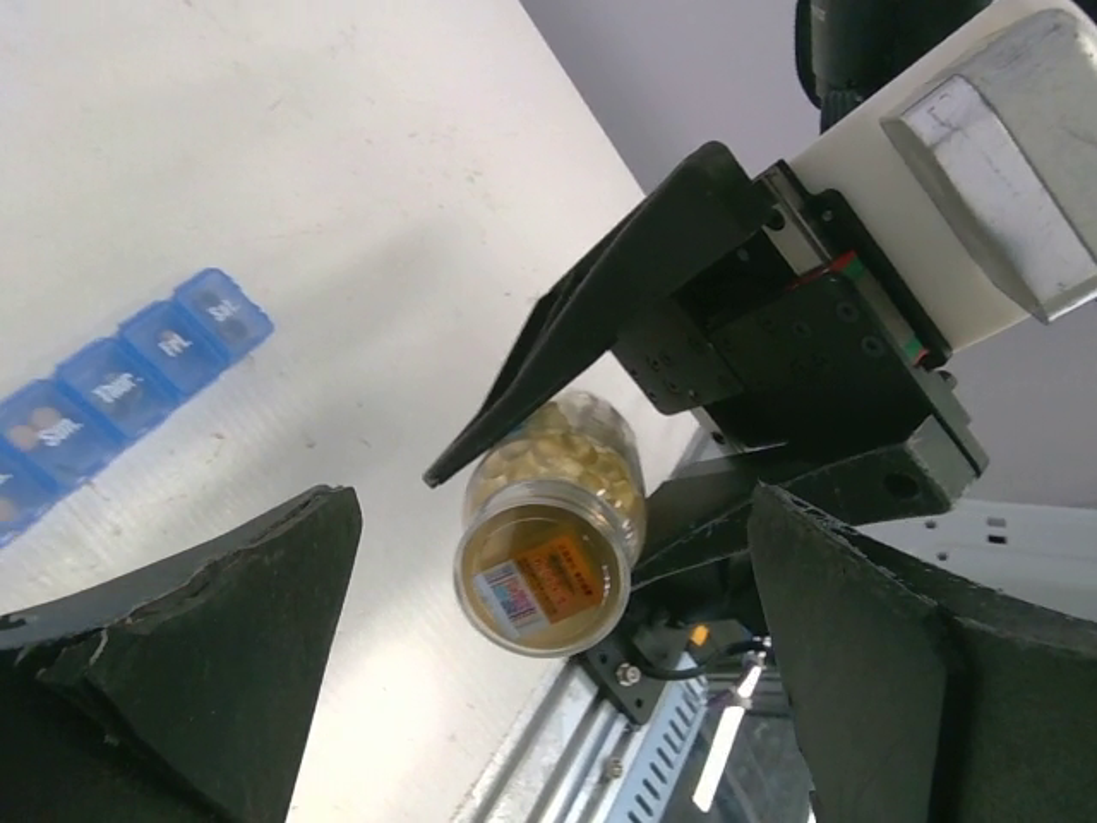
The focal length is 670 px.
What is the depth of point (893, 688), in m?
0.084
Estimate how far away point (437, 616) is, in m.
0.351
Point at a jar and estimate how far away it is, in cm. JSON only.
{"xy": [551, 547], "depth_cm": 14.7}
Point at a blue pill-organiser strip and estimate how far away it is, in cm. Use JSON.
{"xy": [65, 424], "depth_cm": 25.1}
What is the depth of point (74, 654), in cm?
6.3
